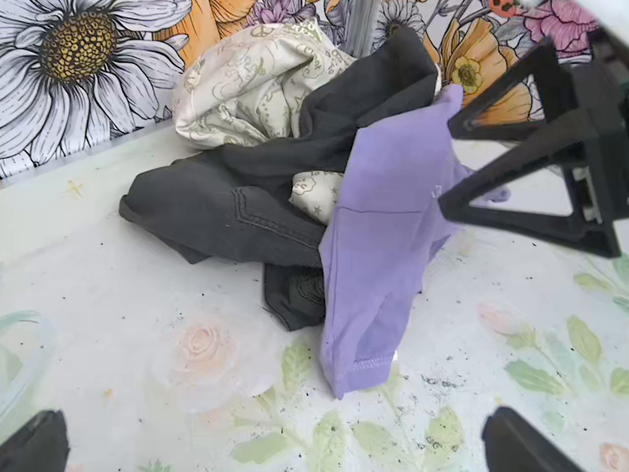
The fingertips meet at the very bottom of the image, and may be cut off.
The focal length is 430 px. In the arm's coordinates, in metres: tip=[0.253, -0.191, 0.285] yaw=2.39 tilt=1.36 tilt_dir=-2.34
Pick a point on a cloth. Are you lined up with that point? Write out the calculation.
Cloth: pixel (376, 247)
Where the gripper would land if it went straight down: below the image
Gap right in the image ≈ 0.105 m
Gap up in the image ≈ 0.230 m
Image right, in the arm's axes = (cos(yaw), sin(yaw)) = (cos(2.39), sin(2.39)) = (-0.731, 0.683)
Image up, in the arm's axes = (-sin(yaw), cos(yaw)) = (-0.683, -0.731)
Move = gap right × image right + gap up × image up = 0.105 × (-0.731, 0.683) + 0.230 × (-0.683, -0.731) = (-0.234, -0.096) m
Goal = tip + move = (0.253, -0.191) + (-0.234, -0.096) = (0.019, -0.287) m
Length of the move = √((-0.234)² + (-0.096)²) = 0.253 m
Lined up (within 0.02 m)? 0.253 ≥ 0.02, so no
